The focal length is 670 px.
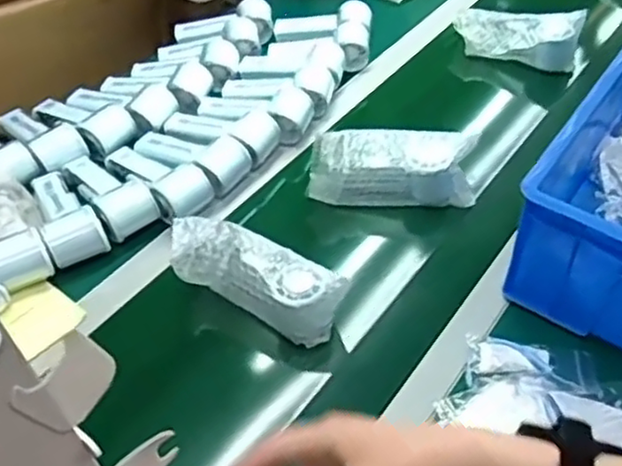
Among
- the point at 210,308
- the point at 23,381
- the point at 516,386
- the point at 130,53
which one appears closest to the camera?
the point at 23,381

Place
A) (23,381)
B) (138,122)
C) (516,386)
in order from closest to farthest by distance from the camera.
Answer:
(23,381)
(516,386)
(138,122)

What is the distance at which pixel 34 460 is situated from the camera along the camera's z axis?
0.199 meters

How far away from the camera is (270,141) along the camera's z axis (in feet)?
2.859

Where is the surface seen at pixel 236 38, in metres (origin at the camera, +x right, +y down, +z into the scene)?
(-0.113, -0.301, 1.048)

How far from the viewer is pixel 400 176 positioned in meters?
0.810

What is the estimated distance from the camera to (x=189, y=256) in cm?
71.6

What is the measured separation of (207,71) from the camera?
3.206 ft

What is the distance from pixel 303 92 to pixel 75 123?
11.62 inches

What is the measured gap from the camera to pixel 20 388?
0.181 meters

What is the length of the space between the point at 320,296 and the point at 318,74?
394mm

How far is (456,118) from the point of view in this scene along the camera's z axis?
3.970ft

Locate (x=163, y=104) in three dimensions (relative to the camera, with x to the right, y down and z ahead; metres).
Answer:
(-0.198, -0.174, 0.929)

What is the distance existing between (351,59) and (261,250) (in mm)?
441

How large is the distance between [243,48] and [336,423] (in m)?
0.751

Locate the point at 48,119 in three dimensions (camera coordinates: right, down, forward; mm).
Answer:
(-350, -152, 937)

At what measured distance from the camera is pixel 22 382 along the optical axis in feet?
0.595

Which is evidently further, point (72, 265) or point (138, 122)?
point (138, 122)

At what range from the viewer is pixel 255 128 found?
2.866ft

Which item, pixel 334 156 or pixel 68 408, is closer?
pixel 68 408

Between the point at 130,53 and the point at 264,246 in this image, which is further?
the point at 130,53

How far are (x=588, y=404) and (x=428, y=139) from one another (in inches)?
14.52

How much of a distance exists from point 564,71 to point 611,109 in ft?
0.699
